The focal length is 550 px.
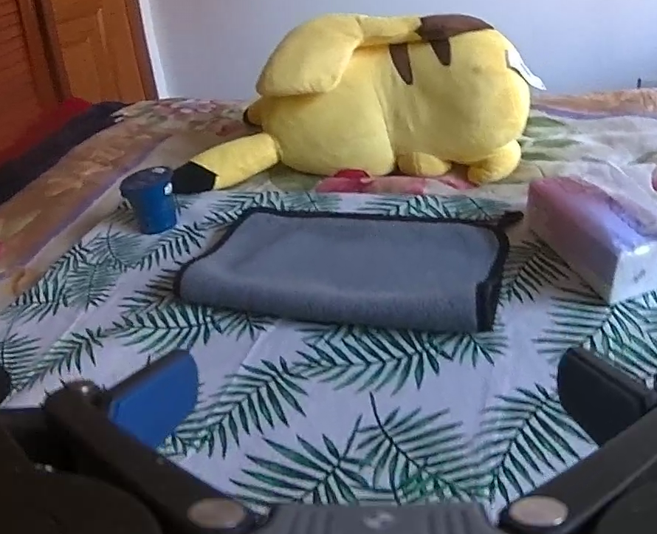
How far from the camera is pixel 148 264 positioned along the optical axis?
58.3 cm

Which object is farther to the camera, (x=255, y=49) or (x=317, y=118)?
(x=255, y=49)

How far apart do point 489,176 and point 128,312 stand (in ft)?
1.55

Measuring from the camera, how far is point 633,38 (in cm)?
132.7

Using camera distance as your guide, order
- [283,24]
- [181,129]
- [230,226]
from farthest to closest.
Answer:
[283,24], [181,129], [230,226]

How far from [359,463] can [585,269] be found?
0.26 m

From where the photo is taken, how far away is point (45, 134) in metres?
0.92

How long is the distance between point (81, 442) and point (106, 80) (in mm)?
1930

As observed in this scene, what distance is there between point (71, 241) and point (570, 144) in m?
0.71

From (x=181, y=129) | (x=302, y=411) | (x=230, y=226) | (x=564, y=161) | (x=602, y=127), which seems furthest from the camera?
(x=181, y=129)

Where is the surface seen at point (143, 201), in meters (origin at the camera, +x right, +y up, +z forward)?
(-0.217, 0.074, 0.613)

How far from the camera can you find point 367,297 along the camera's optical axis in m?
0.45

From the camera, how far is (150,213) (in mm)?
623

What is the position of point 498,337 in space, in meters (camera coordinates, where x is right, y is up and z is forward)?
(0.132, -0.057, 0.412)

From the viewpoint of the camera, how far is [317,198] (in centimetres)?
65.5

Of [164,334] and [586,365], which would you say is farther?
[164,334]

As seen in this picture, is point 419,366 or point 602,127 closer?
point 419,366

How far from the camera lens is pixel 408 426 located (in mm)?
353

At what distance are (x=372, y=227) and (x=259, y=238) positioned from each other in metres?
0.12

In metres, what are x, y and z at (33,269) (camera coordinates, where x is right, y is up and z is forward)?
(-0.378, -0.009, 0.628)

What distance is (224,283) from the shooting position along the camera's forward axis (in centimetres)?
48.9

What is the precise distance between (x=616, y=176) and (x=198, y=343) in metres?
0.40

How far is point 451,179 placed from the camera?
70.9cm
